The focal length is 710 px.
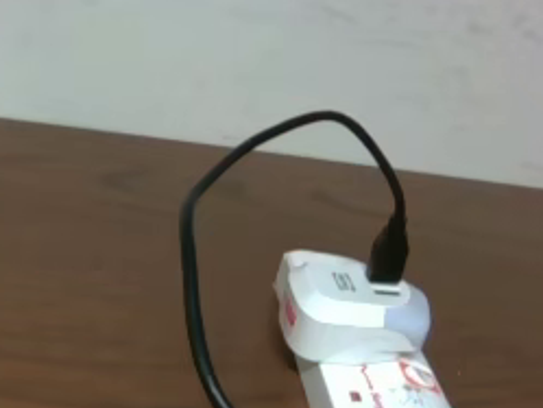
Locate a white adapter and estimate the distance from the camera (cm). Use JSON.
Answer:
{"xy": [345, 302], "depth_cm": 34.9}

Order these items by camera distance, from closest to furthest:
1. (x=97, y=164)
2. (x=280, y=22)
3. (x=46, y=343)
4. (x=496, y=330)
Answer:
(x=46, y=343) → (x=496, y=330) → (x=97, y=164) → (x=280, y=22)

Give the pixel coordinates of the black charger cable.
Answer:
[203,365]

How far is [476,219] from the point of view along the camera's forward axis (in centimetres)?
60.2

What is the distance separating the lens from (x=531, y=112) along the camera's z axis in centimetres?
65.3

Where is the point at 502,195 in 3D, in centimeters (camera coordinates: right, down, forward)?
(19.3, -0.6, 65.5)

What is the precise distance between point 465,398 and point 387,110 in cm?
29.9

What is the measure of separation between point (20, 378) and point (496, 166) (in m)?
0.48

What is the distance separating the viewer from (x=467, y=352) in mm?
434

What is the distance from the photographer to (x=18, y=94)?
57.6 centimetres

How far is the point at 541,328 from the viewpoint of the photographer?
478 millimetres

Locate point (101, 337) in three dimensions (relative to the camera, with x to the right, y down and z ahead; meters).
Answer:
(-0.090, 0.070, 0.362)

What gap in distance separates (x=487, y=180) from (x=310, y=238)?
241 mm

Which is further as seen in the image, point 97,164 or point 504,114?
point 504,114

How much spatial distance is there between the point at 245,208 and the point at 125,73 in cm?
16.1

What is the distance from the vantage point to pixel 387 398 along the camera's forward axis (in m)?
0.34

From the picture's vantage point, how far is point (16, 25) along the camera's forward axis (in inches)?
21.62

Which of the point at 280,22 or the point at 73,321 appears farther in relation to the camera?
the point at 280,22

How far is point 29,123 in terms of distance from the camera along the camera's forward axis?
1.930ft
